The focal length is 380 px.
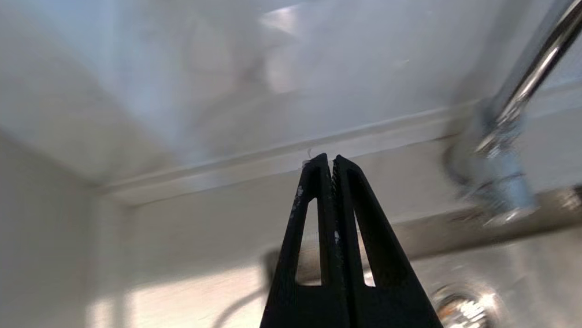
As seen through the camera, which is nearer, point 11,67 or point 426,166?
point 11,67

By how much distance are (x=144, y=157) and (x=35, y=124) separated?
96 mm

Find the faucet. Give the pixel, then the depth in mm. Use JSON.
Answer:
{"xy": [541, 59], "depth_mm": 271}

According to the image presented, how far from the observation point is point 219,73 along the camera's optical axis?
305 millimetres

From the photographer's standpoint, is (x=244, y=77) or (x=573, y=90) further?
(x=573, y=90)

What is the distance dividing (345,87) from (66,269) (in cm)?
31.4

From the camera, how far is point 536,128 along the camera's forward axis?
0.45 meters

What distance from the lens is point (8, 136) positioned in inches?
12.55

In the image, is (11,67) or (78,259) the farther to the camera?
(78,259)

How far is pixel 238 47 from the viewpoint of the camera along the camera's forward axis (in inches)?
11.22

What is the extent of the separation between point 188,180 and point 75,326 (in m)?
0.18

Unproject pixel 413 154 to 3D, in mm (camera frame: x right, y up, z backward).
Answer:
(150, 12, -454)

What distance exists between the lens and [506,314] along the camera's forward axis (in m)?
0.56

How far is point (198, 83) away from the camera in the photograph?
309mm

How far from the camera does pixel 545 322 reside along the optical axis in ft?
1.80

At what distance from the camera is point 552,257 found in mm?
584

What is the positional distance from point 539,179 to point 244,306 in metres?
0.37

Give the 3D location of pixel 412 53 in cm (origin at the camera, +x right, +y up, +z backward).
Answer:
(10.6, 9.5, -32.6)
